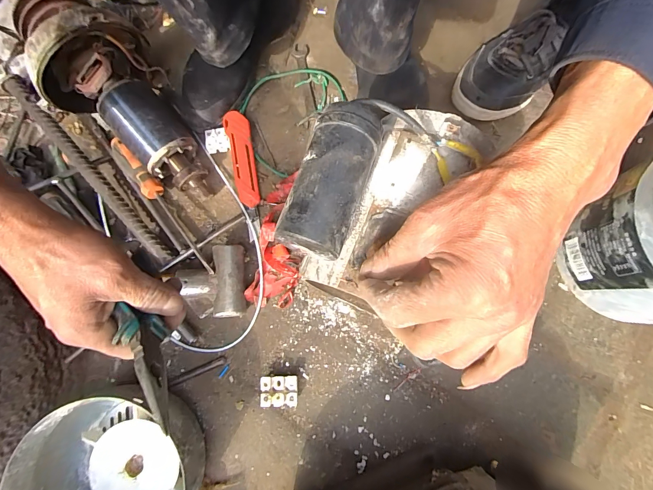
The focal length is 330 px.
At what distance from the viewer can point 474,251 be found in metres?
0.165

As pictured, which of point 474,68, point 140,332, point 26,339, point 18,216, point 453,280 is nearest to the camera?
point 453,280

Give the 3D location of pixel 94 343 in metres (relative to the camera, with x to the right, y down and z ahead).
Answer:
(-0.165, 0.070, 0.235)

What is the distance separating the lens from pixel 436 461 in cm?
38.9

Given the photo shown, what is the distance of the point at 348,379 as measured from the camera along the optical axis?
413 mm

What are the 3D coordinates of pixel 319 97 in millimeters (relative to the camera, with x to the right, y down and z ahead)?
(-10, -225, 504)

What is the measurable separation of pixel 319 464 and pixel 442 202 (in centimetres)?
36.2

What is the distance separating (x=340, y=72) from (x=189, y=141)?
0.848 ft

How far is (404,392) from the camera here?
40.7cm

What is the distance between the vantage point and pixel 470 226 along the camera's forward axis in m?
0.170

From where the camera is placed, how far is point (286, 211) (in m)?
0.247

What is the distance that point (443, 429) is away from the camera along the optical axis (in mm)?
400

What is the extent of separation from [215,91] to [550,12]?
0.455m

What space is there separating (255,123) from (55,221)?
0.335 m

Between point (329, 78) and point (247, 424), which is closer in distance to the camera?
point (247, 424)

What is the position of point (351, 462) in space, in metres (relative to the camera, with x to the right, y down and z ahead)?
(0.029, 0.260, 0.395)

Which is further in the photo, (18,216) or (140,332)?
(140,332)

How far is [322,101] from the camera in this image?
1.651ft

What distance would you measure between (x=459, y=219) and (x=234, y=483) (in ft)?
1.329

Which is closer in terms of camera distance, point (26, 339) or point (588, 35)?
point (588, 35)

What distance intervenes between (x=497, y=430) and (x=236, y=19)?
1.875 feet

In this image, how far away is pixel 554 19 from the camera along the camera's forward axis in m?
0.423

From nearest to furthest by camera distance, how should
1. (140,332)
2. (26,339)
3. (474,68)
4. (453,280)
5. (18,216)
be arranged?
(453,280) < (18,216) < (140,332) < (26,339) < (474,68)
